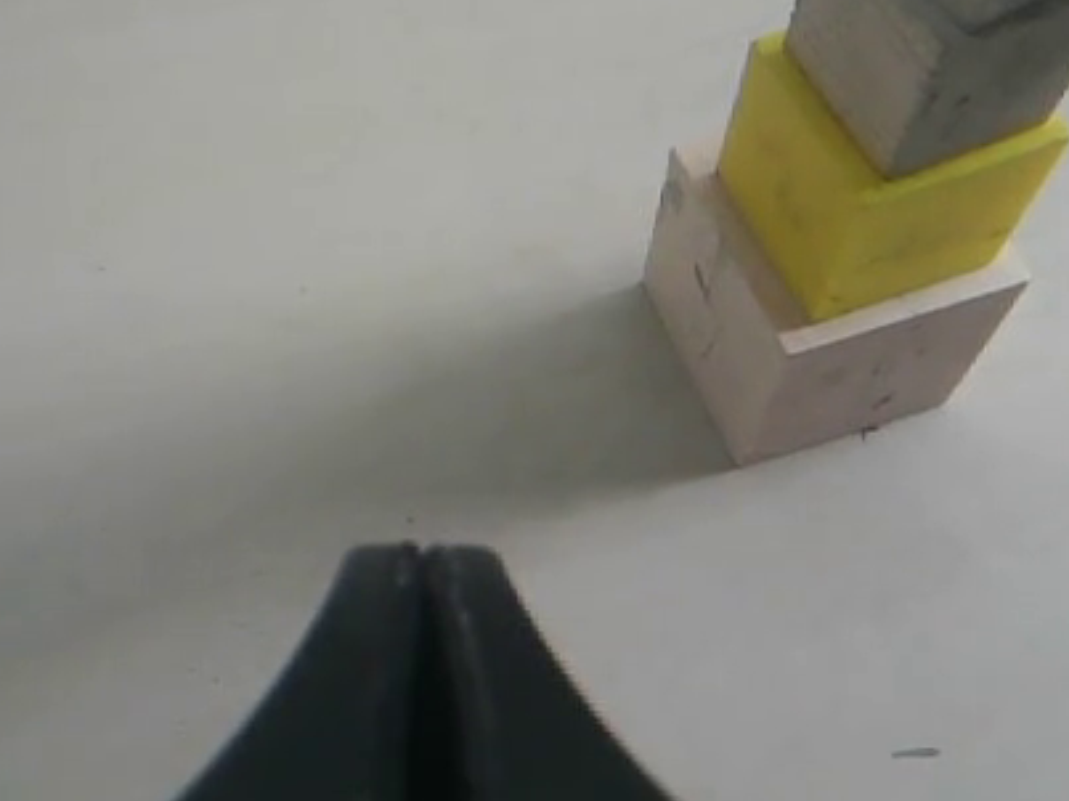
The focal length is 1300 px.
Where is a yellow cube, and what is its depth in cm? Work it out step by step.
Pixel: (858, 237)
Edges: (722, 152), (1002, 241)
Span in pixels = √((1002 - 722)² + (241 - 152)²) = 294 px
Physical span ≈ 8.1 cm
Distance from the camera = focal length · physical span / span in pixels = 1300 · 8.1 / 294 = 35.8 cm
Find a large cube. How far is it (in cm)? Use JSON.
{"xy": [921, 88], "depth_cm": 30.1}
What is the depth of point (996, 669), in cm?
40.0
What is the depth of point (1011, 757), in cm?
38.5
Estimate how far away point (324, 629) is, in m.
0.10
